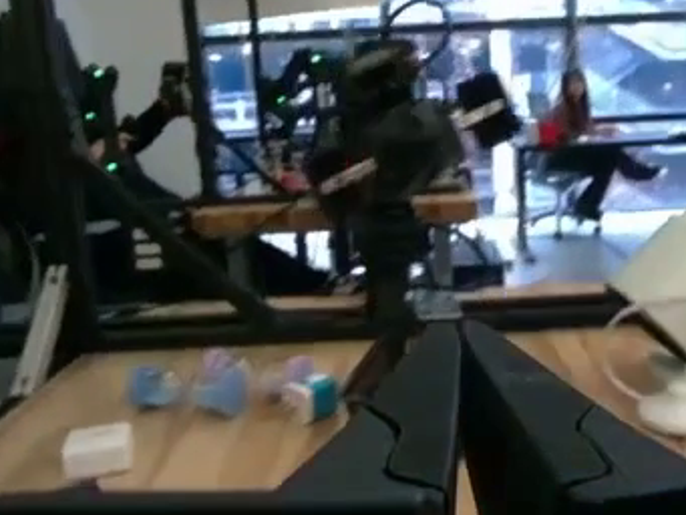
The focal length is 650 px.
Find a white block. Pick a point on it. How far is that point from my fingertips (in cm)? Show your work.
Where the fingertips would meet: at (470, 355), depth ≈ 10.9 cm
White block: at (95, 449), depth ≈ 49.0 cm
Forward = object depth - fingertip depth = 49.0 - 10.9 = 38.1 cm
Right of the fingertips ≈ -24.6 cm
Down from the fingertips ≈ 13.8 cm
Straight-line distance = √(forward² + right² + down²) = √(38.1² + (-24.6)² + 13.8²) = 47.4 cm
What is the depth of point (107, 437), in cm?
50.2
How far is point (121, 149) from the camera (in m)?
1.926
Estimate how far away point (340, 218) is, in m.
0.557
